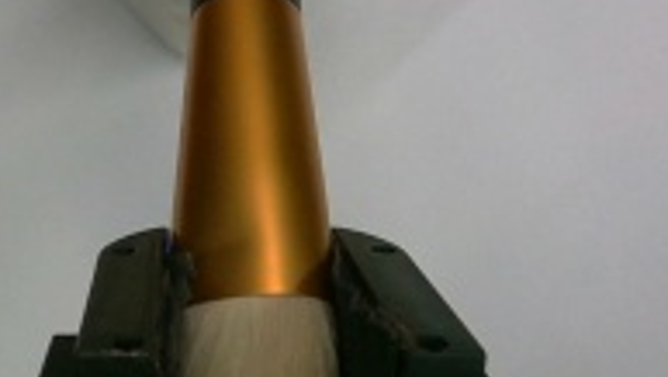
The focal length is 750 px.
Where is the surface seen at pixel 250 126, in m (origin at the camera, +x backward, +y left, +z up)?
(-0.102, 0.011, 0.008)

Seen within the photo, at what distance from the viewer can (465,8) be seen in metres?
0.293

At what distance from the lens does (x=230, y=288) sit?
0.090 meters

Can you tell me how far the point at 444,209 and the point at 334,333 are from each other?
0.204 metres

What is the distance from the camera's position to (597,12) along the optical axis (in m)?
0.301

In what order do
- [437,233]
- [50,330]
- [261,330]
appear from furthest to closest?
[437,233]
[50,330]
[261,330]

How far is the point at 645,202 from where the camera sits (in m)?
0.304

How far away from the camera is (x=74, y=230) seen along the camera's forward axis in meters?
0.269

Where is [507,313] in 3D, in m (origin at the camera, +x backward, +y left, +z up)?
(-0.295, -0.063, -0.047)

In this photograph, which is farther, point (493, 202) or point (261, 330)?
point (493, 202)

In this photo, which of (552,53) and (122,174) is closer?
(122,174)

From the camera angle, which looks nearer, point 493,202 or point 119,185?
point 119,185

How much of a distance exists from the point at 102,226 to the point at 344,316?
0.201m

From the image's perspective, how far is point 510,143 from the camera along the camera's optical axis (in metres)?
0.296

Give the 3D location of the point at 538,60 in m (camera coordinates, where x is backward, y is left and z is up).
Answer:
(-0.297, -0.071, 0.045)

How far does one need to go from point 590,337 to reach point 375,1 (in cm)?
14.8

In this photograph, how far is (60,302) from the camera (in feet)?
0.877

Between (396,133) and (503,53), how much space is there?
4.7 cm

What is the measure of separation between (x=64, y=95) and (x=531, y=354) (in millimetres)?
200

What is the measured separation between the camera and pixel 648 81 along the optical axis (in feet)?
0.997

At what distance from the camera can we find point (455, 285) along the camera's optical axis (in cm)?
29.2

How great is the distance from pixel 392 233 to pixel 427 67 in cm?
6.1

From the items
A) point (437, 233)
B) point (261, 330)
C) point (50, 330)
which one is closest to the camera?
point (261, 330)
